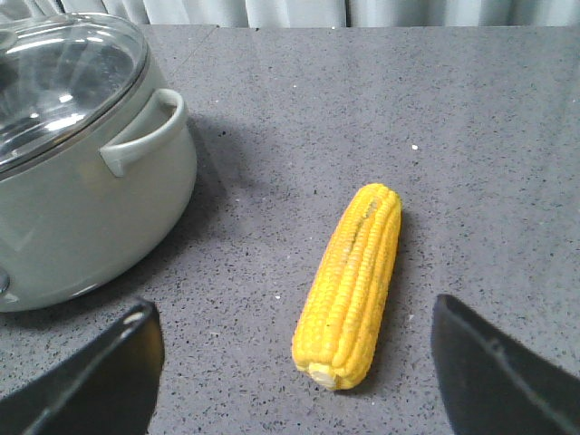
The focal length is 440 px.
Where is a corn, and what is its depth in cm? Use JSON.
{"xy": [339, 323], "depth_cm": 25.7}
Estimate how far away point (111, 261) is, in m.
0.336
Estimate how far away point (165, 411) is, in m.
0.287
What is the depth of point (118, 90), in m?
0.306
